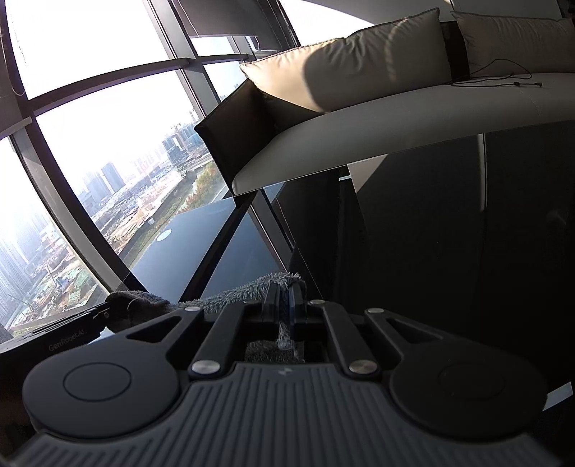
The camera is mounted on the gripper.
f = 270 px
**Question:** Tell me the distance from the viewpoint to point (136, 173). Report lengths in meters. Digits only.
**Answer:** 1.339

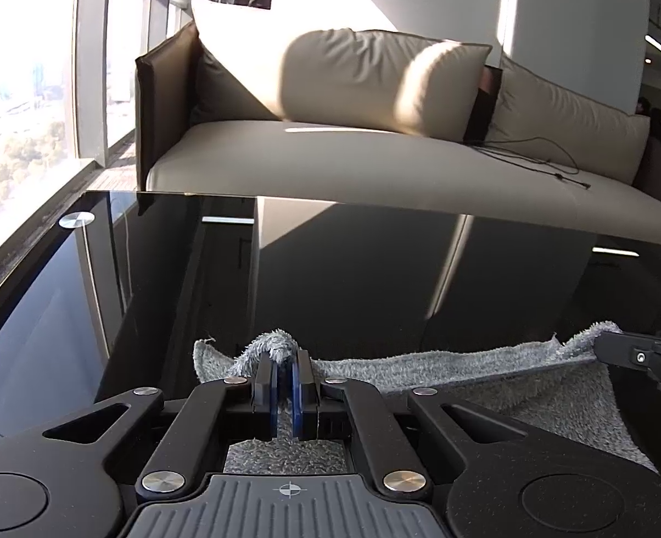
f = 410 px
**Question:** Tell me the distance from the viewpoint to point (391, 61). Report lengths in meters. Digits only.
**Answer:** 1.165

